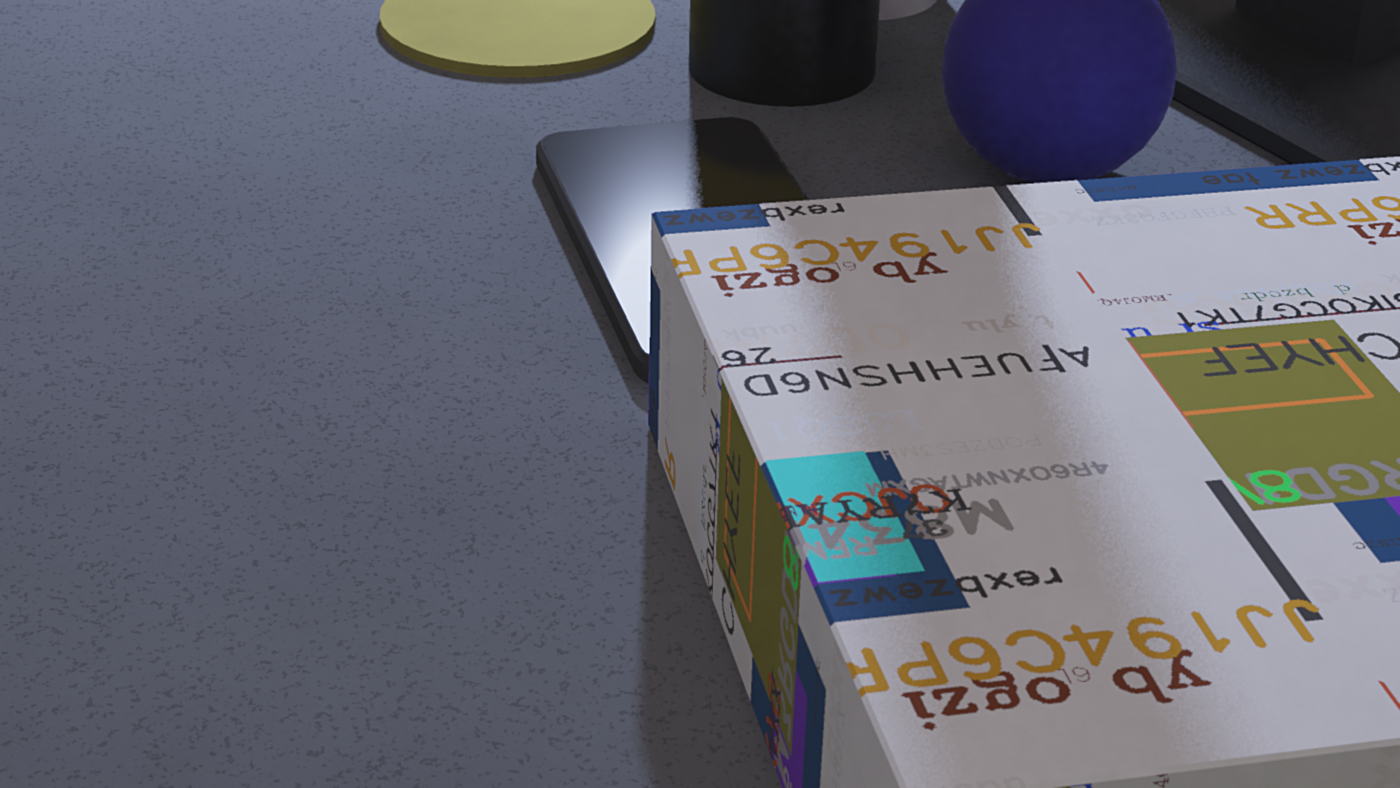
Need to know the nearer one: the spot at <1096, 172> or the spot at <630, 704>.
the spot at <630, 704>
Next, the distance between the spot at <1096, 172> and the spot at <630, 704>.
roughly 26.4 cm
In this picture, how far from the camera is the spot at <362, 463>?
roughly 56.2 cm
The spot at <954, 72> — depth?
roughly 67.8 cm
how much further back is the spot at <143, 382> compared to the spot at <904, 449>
roughly 12.9 cm
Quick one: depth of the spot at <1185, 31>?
roughly 77.9 cm
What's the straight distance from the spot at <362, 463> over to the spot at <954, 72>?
roughly 21.9 cm
